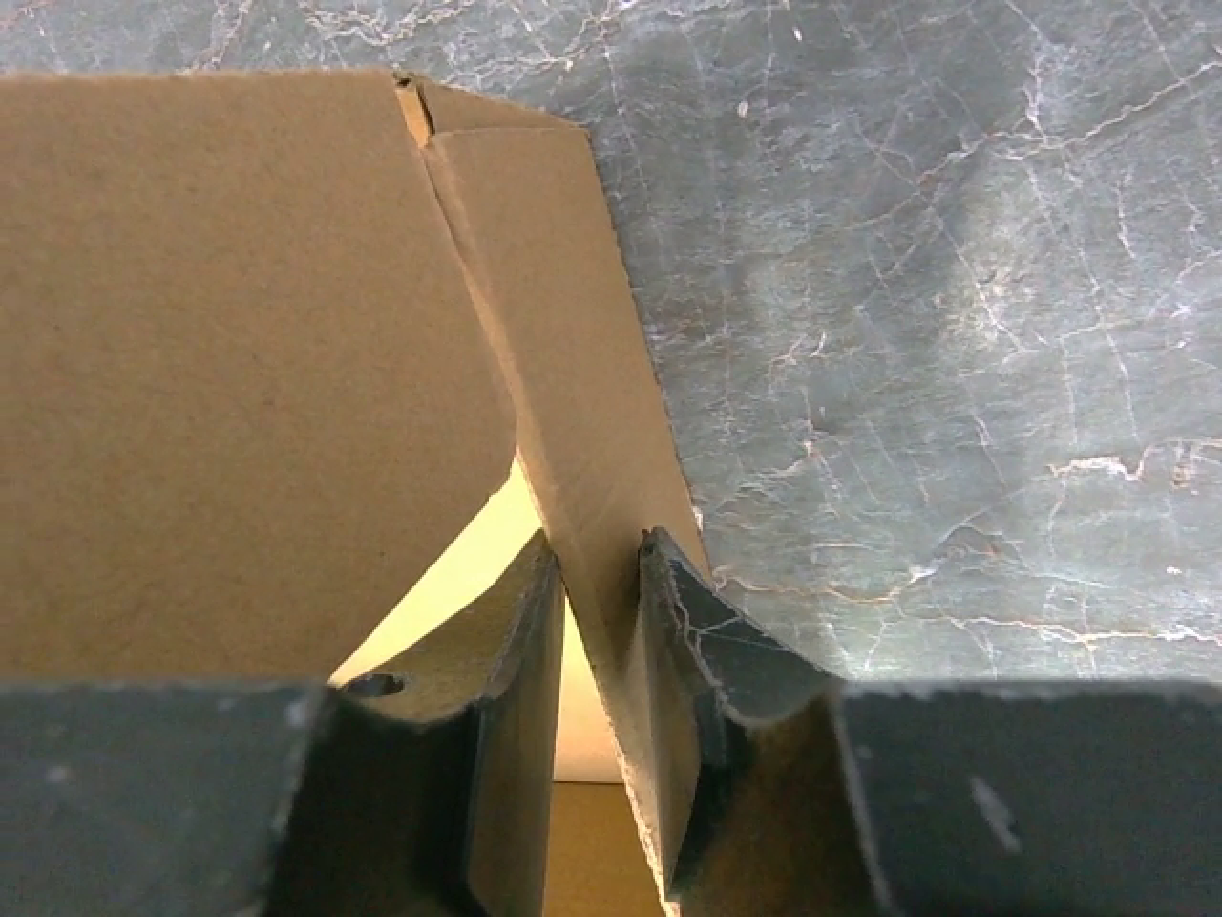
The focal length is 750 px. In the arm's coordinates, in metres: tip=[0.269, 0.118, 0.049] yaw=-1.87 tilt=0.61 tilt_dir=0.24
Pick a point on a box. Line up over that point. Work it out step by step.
Box: pixel (312, 304)
Spot straight below the gripper: (658, 472)
Error right in the picture ≈ -0.014 m
Error up in the picture ≈ 0.055 m
Picture right, in the arm's axes = (cos(yaw), sin(yaw)) = (cos(-1.87), sin(-1.87)) = (-0.295, -0.956)
Picture up, in the arm's axes = (-sin(yaw), cos(yaw)) = (0.956, -0.295)
Move = error right × picture right + error up × picture up = -0.014 × (-0.295, -0.956) + 0.055 × (0.956, -0.295) = (0.057, -0.003) m
New position = tip + move = (0.269, 0.118) + (0.057, -0.003) = (0.326, 0.115) m
Distance to move = √(0.057² + (-0.003)²) = 0.057 m
Lined up before the move (within 0.02 m)? 0.057 ≥ 0.02, so no
